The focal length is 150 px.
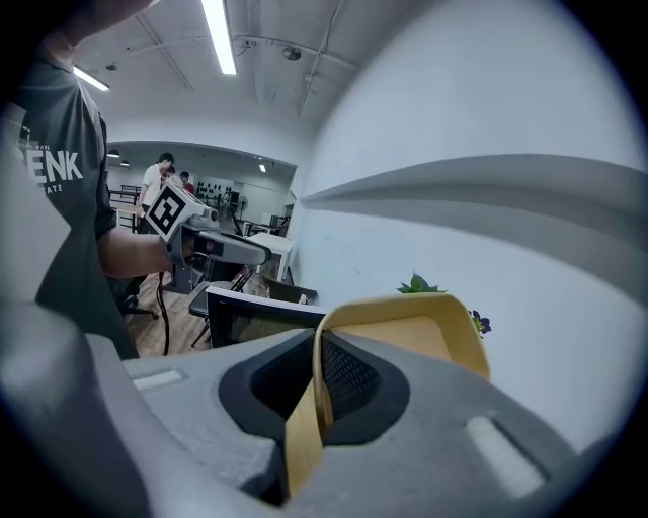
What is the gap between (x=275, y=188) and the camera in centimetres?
413.4

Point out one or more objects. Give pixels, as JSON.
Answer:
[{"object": "tan plastic open-topped container", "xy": [404, 324]}]

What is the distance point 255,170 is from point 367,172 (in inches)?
171.00

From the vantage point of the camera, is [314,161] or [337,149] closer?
[337,149]

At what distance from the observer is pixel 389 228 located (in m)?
0.723

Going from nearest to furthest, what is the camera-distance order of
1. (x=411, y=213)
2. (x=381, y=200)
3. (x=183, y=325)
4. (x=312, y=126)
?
(x=411, y=213), (x=381, y=200), (x=183, y=325), (x=312, y=126)

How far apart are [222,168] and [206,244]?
504.9 centimetres

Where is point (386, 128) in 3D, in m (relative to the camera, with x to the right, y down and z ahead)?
(0.306, -0.602, 0.564)

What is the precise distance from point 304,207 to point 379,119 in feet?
7.257

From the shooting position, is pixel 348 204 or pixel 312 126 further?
pixel 312 126

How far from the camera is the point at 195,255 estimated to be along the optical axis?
0.213 m

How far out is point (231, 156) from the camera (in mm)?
3614

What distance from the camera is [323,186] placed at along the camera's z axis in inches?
53.36

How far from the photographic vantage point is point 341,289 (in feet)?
3.442

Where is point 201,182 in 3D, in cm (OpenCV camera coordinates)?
(-363.5, -228.1, 371.9)

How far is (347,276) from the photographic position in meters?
1.010

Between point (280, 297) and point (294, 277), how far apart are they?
1.262 m

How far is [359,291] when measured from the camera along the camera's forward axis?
0.856 m
